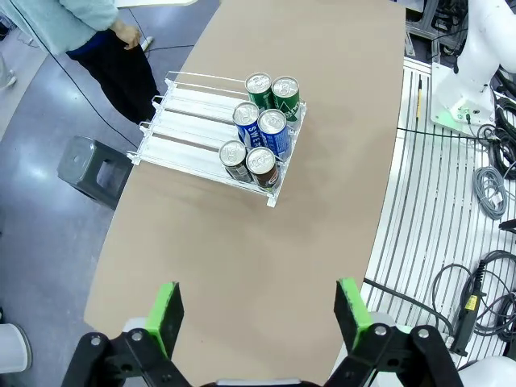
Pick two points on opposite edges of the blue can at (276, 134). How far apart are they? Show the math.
Actual size: about 4.5 cm
Endpoints: (263, 138), (287, 131)
Size in the image = sqrt((287 - 263)^2 + (138 - 131)^2) = 25 px
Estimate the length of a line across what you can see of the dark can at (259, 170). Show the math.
Actual size: about 4.8 cm
Endpoints: (251, 175), (276, 163)
Size in the image = sqrt((276 - 251)^2 + (175 - 163)^2) = 28 px
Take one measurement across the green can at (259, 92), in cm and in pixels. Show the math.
Actual size: about 4.3 cm
Endpoints: (248, 93), (271, 91)
Size in the image = sqrt((271 - 248)^2 + (93 - 91)^2) = 23 px
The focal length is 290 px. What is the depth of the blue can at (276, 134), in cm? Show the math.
Depth = focal length * actual size / size in the image = 290 * 4.5 / 25 = 52.2 cm
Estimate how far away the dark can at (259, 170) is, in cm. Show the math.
Depth = focal length * actual size / size in the image = 290 * 4.8 / 28 = 49.7 cm
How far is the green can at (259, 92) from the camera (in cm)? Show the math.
Depth = focal length * actual size / size in the image = 290 * 4.3 / 23 = 54.2 cm
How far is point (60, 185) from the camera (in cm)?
181.2
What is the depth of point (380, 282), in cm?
65.6
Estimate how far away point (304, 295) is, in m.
0.554
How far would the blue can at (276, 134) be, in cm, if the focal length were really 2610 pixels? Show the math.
Depth = focal length * actual size / size in the image = 2610 * 4.5 / 25 = 469.8 cm
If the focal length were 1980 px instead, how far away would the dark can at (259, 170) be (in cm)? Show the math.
Depth = focal length * actual size / size in the image = 1980 * 4.8 / 28 = 339.4 cm
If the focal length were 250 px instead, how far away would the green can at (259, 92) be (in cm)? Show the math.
Depth = focal length * actual size / size in the image = 250 * 4.3 / 23 = 46.7 cm
